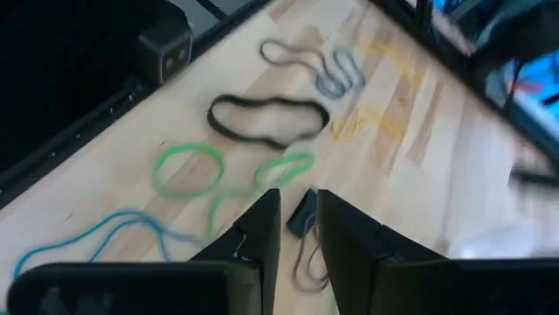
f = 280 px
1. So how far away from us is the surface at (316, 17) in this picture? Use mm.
444 millimeters.
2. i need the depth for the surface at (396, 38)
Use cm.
52.5 centimeters.
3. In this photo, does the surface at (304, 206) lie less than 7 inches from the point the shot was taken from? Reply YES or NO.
NO.
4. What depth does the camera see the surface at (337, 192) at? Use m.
0.325 meters.
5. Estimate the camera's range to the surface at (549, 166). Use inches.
22.8 inches.
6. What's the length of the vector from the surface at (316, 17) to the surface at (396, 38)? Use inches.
7.0 inches.
